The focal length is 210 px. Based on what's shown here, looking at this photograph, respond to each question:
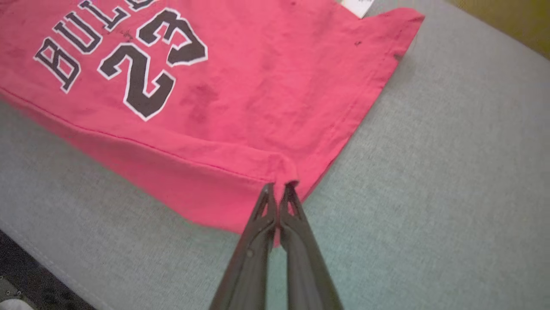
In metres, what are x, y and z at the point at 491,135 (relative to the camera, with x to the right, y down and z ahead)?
(0.200, -0.034, 0.188)

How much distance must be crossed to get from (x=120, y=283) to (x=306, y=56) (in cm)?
23.6

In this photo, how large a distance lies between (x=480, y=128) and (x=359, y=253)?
166 millimetres

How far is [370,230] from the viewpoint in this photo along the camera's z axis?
0.16 metres

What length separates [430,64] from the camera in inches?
8.10

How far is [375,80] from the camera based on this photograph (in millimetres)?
183

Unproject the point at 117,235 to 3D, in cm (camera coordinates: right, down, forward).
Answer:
(-11.9, 4.8, 15.8)

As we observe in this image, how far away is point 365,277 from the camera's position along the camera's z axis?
0.15m

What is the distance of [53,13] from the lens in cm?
19.5

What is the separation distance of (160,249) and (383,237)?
16.5 centimetres

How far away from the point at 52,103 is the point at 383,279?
27.8 centimetres

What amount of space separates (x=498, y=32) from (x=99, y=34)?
0.47 meters

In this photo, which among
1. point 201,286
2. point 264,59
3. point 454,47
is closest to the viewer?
point 201,286

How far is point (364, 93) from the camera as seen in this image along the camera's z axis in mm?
180

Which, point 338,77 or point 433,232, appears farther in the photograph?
point 338,77

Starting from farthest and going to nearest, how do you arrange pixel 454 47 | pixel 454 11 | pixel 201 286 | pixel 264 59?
pixel 454 11, pixel 454 47, pixel 264 59, pixel 201 286

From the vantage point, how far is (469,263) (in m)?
0.16

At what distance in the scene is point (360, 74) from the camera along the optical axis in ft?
0.61

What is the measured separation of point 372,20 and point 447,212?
182 millimetres

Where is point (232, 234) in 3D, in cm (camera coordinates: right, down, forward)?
(-3.1, 4.6, 15.5)

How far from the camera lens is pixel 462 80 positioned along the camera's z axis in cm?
20.5

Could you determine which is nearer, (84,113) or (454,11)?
(84,113)
